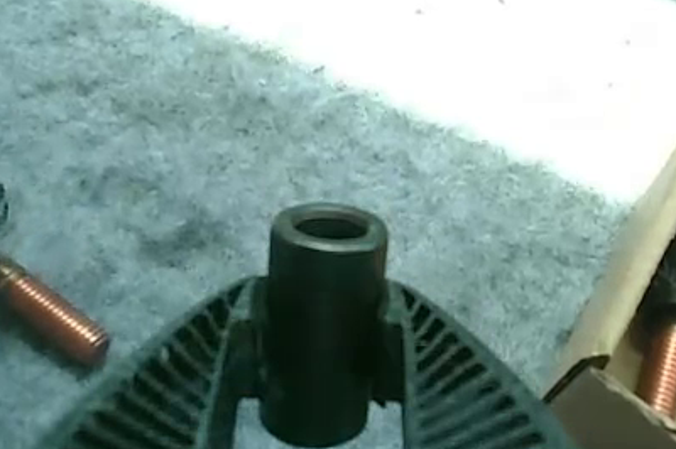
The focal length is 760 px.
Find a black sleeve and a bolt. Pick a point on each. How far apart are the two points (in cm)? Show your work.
Black sleeve: at (325, 257), depth ~ 11.5 cm
Bolt: at (48, 316), depth ~ 18.8 cm
Offset across the image ~ 7.5 cm
Depth offset = 18.8 - 11.5 = 7.3 cm
Total distance = sqrt(offset across the image**2 + depth offset**2) = sqrt(7.5**2 + 7.3**2) = 10.5 cm
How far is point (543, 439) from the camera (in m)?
0.088
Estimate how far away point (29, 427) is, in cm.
17.9
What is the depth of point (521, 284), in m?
0.207
